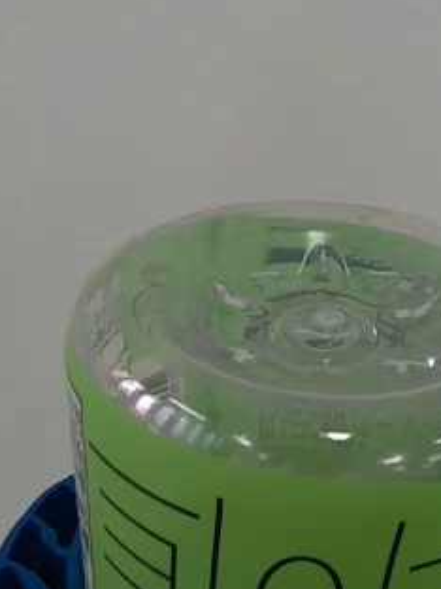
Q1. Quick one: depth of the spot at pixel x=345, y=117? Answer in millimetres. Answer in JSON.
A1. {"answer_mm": 175}

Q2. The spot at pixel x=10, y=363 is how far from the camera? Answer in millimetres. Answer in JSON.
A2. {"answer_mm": 228}

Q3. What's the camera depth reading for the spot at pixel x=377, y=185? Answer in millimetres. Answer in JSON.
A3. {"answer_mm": 182}

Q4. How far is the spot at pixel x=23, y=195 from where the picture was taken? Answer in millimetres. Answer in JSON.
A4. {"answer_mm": 199}

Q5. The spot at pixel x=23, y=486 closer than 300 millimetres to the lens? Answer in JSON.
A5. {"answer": true}

